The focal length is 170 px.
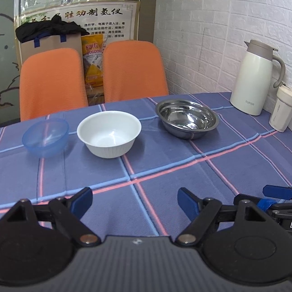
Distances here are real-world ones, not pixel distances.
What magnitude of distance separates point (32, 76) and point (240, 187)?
926 mm

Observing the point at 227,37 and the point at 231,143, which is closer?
the point at 231,143

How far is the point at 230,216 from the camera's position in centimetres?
8.8

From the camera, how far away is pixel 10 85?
0.96 metres

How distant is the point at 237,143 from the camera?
358 millimetres

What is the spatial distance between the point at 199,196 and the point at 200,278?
217 mm

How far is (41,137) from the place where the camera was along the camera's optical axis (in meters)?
0.32

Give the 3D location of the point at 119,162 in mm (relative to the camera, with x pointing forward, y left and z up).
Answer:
(289, 46, -29)

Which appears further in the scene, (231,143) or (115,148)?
(231,143)

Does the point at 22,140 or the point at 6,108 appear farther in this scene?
the point at 6,108

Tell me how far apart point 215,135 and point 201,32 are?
68.0 cm

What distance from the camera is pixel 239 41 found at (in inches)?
20.84

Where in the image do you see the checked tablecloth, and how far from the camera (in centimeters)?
(156, 162), 29.6 centimeters

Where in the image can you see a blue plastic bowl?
[45, 137]

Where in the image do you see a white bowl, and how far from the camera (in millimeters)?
[109,134], 335 millimeters

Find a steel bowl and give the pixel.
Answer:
[187,119]

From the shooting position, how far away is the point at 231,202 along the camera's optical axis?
0.764ft

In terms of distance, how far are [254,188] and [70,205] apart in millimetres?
300

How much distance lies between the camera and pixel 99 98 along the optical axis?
3.443ft

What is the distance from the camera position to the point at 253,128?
418 mm

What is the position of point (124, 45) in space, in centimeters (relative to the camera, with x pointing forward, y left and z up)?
(78.9, 11.3, 55.0)
